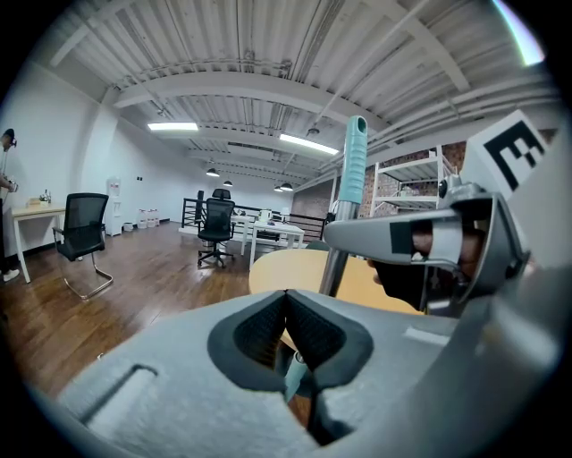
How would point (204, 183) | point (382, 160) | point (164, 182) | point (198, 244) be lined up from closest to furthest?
point (382, 160)
point (198, 244)
point (164, 182)
point (204, 183)

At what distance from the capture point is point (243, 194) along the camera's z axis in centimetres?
505.5

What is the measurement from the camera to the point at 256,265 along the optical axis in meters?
0.625

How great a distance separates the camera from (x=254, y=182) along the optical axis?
5081 millimetres

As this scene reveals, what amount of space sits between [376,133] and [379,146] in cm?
43.4

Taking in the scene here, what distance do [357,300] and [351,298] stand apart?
22 millimetres

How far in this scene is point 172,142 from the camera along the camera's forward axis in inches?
121.53

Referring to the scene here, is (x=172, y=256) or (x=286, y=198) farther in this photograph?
(x=286, y=198)

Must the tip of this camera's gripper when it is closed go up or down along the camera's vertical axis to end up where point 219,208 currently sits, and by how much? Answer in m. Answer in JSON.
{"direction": "up", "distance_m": 0.363}

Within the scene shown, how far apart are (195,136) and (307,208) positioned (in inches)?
173.34

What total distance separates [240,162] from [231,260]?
3.754m

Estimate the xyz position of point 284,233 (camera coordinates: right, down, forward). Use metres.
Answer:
(-0.011, 0.088, 1.958)

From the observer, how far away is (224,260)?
2.179 metres

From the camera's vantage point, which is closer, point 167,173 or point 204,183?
point 167,173

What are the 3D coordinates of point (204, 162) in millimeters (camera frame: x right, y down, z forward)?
(-3374, -2693, 4799)

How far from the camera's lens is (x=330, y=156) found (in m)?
3.355

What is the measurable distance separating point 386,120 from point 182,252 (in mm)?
4335

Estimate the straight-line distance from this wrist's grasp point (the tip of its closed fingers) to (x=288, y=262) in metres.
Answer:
0.650

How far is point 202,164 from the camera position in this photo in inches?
188.28

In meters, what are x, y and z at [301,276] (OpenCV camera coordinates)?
(0.076, 0.233, 0.604)

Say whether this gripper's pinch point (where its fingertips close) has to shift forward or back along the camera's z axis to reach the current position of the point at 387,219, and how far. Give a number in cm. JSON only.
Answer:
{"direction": "back", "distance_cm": 3.3}

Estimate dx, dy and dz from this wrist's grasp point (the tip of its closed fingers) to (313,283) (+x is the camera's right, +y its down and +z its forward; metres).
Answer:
(0.115, 0.194, 0.452)

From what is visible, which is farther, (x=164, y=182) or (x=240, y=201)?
(x=240, y=201)

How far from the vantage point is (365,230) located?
0.086 m

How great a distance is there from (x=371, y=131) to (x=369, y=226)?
258.7cm

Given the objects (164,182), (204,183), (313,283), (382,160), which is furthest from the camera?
(204,183)

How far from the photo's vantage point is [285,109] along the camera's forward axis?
6.763ft
